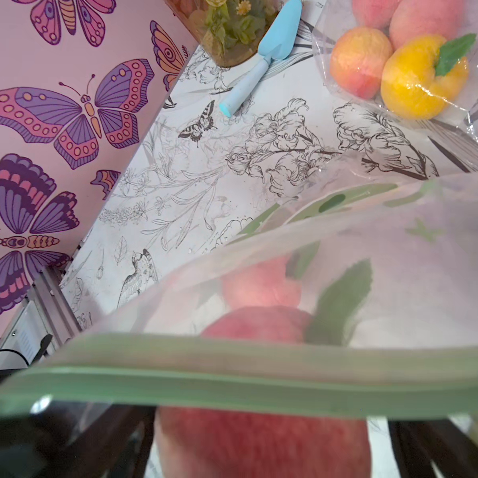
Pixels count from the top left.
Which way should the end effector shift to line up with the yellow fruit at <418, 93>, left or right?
right

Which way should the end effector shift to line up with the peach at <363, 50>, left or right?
right

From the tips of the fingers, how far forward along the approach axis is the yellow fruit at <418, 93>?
0.221 meters

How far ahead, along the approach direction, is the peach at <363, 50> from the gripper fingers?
0.272 meters

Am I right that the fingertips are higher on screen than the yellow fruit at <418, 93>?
no

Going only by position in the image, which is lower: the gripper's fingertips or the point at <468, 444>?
the point at <468, 444>

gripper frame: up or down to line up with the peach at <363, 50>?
up

